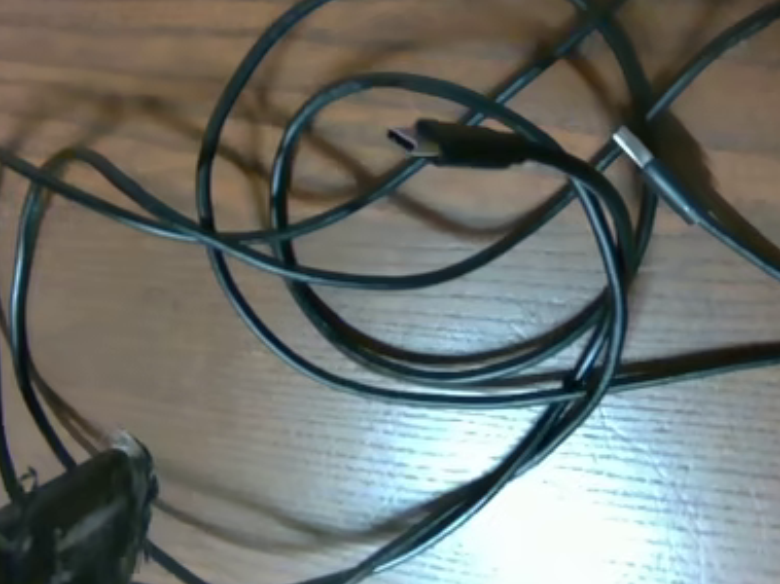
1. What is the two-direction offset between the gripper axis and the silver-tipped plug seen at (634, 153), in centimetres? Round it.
Right: 5 cm and up: 2 cm
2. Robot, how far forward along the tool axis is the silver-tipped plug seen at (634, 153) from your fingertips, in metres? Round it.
0.11 m
